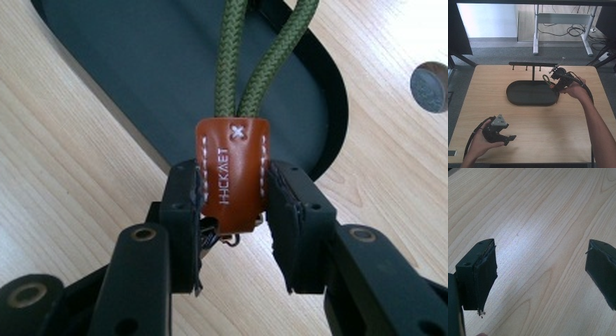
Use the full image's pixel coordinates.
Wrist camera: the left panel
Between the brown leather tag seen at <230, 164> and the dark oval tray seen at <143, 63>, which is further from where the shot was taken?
I think the dark oval tray.

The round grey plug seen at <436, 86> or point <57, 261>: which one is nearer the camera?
I'd say point <57, 261>.

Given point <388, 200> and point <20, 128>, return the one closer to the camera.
Point <20, 128> is nearer.

